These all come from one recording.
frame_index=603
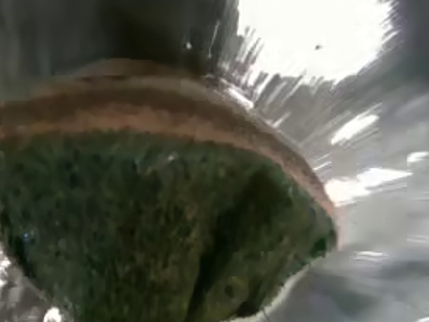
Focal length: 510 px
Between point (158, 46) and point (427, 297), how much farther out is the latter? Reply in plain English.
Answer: Close to 42 mm.
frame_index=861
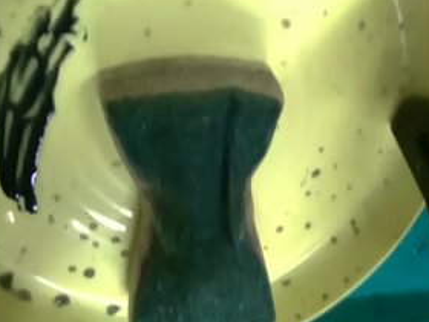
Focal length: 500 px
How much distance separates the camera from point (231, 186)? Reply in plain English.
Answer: Somewhere near 148 mm.
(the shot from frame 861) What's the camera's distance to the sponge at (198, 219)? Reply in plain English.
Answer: About 149 mm.
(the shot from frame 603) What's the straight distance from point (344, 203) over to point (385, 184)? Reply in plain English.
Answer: Estimated: 10 mm.
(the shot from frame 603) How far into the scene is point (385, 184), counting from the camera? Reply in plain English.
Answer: It's about 130 mm away.
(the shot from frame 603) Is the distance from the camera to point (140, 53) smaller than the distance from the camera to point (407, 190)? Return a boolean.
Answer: True
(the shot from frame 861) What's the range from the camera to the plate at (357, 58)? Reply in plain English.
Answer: Somewhere near 170 mm.
